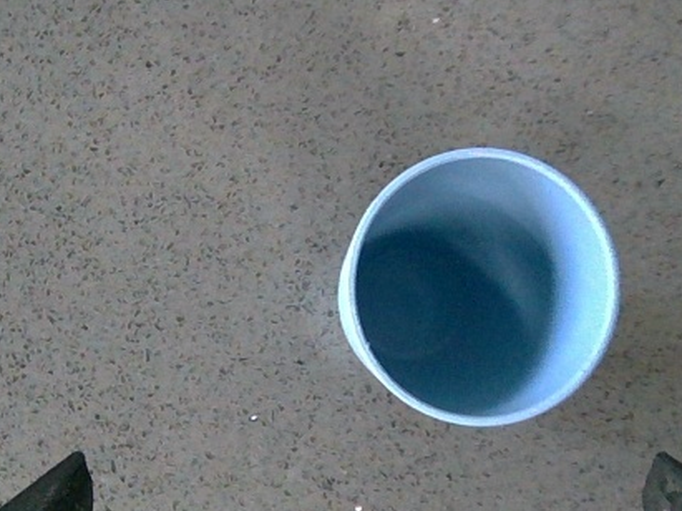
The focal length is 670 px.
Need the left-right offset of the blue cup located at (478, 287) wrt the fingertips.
Right: 2.5 inches.
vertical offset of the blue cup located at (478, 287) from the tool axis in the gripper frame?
Down: 1.9 inches.
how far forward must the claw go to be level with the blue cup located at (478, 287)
About 6.6 inches.
